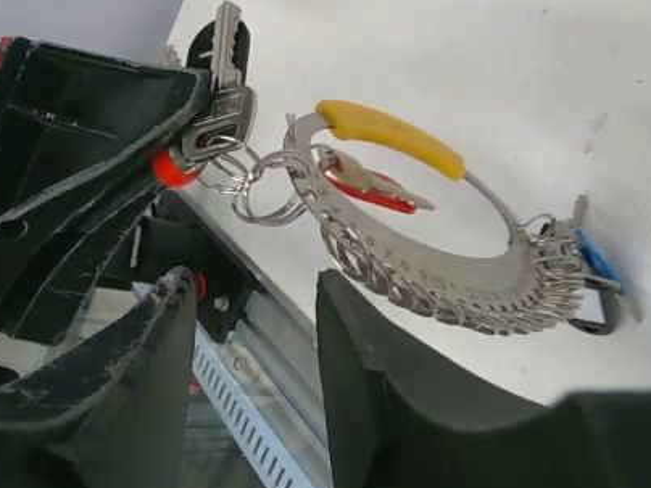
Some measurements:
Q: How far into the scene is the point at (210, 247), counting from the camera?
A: Measured from the camera, the point at (210, 247) is 0.578 m away.
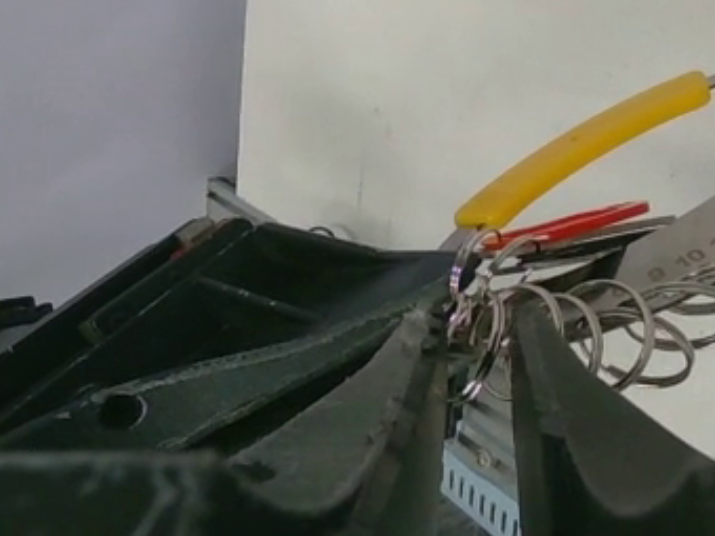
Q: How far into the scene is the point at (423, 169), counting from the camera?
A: Measured from the camera, the point at (423, 169) is 0.558 m away.
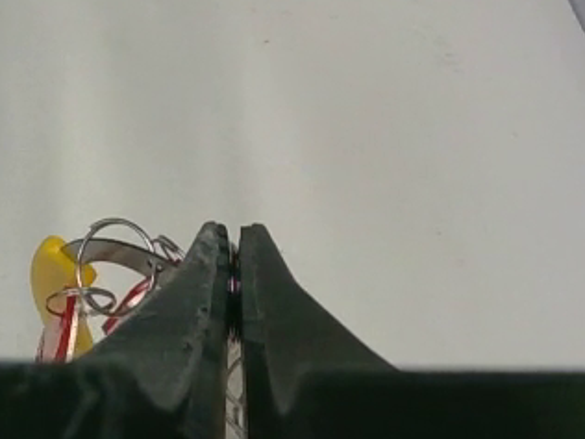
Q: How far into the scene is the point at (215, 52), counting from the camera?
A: Measured from the camera, the point at (215, 52) is 0.558 m away.
